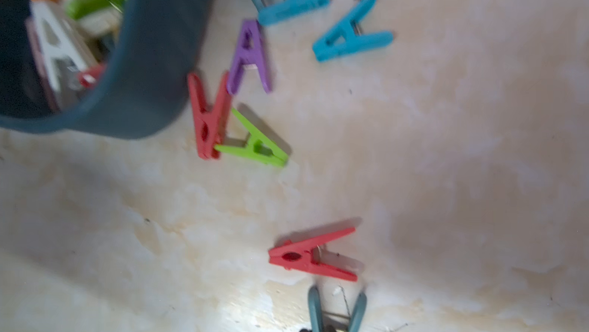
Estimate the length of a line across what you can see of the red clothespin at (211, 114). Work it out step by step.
Actual size ≈ 2.2 cm
Edges: (193, 117), (227, 113)
Size in pixels = √((227 − 193)² + (117 − 113)²) = 34 px
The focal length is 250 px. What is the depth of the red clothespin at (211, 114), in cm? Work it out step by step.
Distance = focal length × actual size / size in pixels = 250 × 2.2 / 34 = 16.2 cm
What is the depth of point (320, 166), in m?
0.169
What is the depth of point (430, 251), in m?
0.158
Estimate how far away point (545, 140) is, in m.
0.151
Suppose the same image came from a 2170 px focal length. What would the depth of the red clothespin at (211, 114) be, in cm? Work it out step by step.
Distance = focal length × actual size / size in pixels = 2170 × 2.2 / 34 = 140.4 cm
